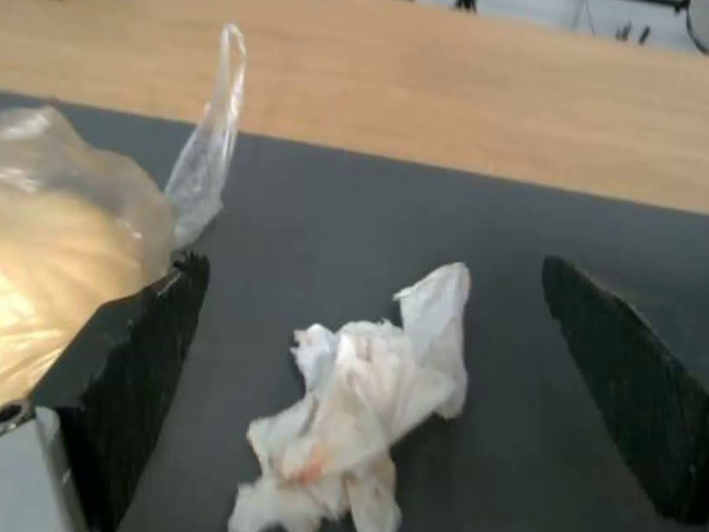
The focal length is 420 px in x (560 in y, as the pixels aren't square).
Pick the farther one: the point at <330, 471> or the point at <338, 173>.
The point at <338, 173>
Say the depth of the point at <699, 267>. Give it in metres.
0.237 m
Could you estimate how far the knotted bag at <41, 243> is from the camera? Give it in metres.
0.122 m
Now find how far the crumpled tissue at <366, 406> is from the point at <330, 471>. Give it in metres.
0.019 m
